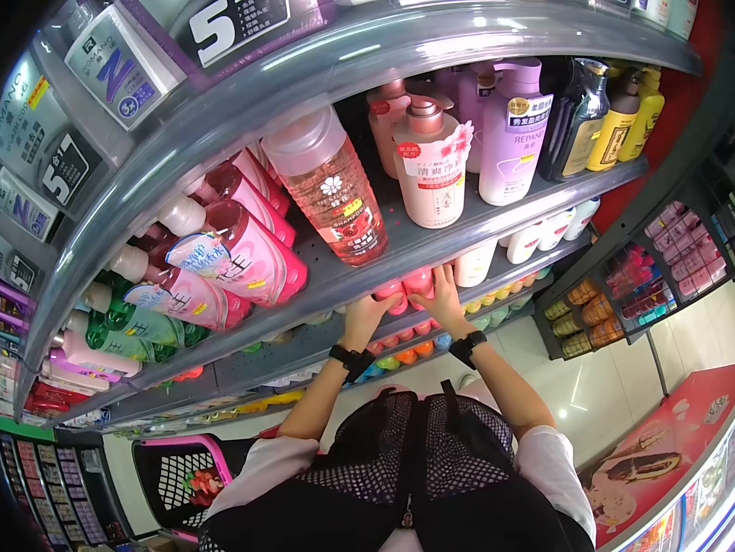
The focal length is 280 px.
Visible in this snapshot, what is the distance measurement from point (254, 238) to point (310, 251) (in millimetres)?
145

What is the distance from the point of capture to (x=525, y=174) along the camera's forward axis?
0.968ft

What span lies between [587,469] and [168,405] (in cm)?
192.2

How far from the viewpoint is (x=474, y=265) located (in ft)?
1.83

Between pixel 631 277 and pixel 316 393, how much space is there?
0.81 metres

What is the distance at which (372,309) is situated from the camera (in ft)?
1.64

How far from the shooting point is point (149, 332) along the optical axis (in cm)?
30.2

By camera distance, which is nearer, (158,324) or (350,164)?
(350,164)

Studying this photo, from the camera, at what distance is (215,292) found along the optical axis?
313mm

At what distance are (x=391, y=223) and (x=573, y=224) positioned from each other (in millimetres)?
500

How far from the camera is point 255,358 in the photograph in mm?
725

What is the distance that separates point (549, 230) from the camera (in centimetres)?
54.1

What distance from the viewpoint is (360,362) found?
486 mm

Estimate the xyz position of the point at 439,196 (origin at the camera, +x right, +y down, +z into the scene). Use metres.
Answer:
(0.079, -0.090, 0.300)

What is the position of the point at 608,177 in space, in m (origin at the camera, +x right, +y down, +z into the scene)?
(0.404, -0.174, 0.325)

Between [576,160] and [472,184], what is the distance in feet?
0.56

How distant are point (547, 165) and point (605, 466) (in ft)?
4.71

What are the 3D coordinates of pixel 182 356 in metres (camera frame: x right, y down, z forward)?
(-0.338, 0.140, 0.415)

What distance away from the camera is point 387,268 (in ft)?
1.22
